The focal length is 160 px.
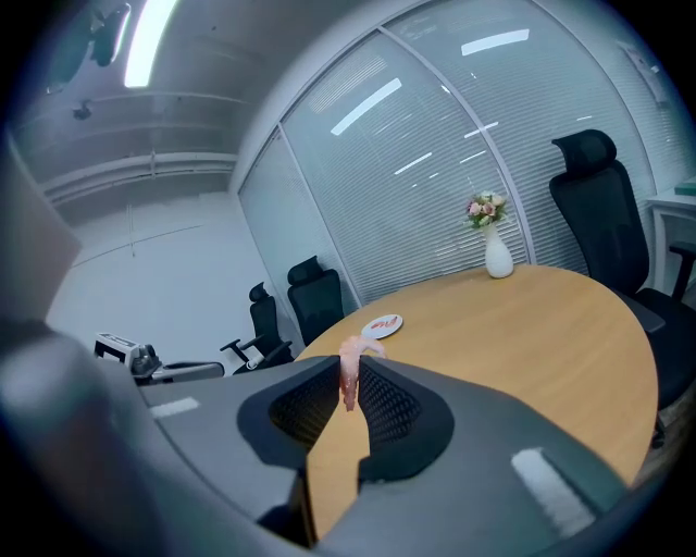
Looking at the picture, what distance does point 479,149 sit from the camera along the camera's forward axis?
20.30 inches

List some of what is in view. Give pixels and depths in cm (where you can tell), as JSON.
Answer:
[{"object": "pale pink shrimp", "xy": [349, 366]}, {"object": "plate", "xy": [381, 323], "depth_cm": 58.4}]

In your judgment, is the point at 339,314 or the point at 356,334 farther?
the point at 339,314

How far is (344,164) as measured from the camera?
91.8 centimetres

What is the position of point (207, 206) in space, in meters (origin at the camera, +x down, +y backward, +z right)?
(-0.897, -1.637, -1.833)

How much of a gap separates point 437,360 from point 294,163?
1484 mm

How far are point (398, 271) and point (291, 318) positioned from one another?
1443 mm

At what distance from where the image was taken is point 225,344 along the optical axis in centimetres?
147.0

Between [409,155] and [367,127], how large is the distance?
0.314 metres

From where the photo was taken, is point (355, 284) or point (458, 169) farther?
point (355, 284)

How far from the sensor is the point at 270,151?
1.225 metres

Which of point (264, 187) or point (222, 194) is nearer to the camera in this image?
point (264, 187)

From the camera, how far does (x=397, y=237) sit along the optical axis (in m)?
0.903

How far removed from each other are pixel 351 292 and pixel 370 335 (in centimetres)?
67.4

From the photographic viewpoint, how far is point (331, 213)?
3.613 ft

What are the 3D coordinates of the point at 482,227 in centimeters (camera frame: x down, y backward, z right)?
(-16.4, -46.3, 45.9)

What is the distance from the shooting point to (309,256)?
1.338m

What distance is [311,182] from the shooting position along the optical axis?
109.7cm
